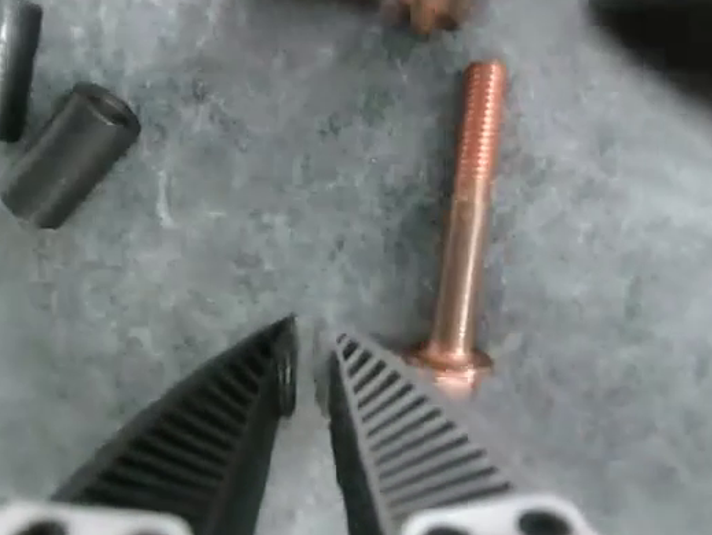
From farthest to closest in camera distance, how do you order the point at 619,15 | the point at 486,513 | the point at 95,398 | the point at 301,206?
the point at 95,398 → the point at 301,206 → the point at 619,15 → the point at 486,513

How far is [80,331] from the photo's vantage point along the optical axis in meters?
0.171

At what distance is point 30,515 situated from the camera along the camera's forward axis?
74 millimetres

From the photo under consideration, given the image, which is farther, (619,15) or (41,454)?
(41,454)

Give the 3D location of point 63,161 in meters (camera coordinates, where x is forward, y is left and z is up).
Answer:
(0.149, 0.072, 0.026)

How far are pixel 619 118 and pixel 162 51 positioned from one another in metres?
0.109

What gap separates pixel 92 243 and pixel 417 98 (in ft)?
0.311

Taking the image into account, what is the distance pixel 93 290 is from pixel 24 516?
0.336ft

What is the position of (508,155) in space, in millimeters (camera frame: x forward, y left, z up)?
(139, -34, 25)

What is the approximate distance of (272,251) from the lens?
0.155m

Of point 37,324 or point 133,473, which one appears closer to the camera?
point 133,473

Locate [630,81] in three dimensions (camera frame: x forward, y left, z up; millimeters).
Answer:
(131, -57, 39)

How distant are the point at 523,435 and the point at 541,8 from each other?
96mm

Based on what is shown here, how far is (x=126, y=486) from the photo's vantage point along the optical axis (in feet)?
0.280

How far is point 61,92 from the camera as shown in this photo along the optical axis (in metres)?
0.161

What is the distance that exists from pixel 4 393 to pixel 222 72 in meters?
0.113

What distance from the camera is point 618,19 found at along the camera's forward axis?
13.0 cm

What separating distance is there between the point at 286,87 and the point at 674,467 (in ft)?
0.405

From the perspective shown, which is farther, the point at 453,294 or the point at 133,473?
the point at 453,294

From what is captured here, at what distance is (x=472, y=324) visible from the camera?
0.461ft

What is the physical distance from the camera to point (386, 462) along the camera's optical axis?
91 mm

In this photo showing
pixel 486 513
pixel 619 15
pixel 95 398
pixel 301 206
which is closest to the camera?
pixel 486 513

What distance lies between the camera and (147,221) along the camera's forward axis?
0.162 m
